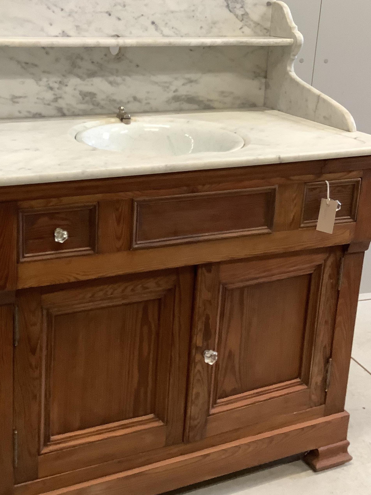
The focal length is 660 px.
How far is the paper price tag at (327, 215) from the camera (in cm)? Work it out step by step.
Edge pixels: (331, 199), (325, 232)
Actual size ≈ 7.6 cm
Apparent size = √((331 − 325)² + (232 − 199)²) = 34 px
Distance = focal length × actual size ÷ apparent size = 660 × 7.6 ÷ 34 = 147.5 cm
